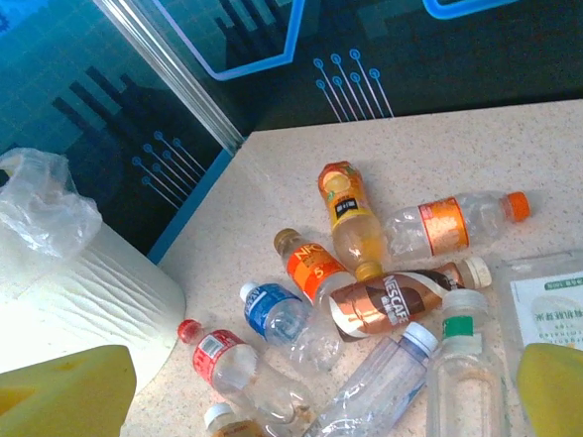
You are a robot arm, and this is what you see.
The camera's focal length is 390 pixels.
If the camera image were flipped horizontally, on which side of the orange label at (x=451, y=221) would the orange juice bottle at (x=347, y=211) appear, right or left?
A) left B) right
B
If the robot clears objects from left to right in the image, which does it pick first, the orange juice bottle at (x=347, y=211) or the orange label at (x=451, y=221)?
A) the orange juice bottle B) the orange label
A
